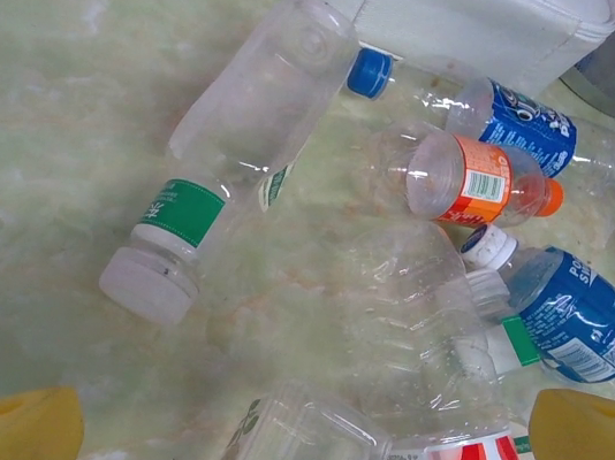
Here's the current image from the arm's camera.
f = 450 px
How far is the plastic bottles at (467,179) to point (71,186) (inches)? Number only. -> 8.8
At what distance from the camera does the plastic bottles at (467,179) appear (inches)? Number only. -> 10.8
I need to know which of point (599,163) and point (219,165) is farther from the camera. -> point (599,163)
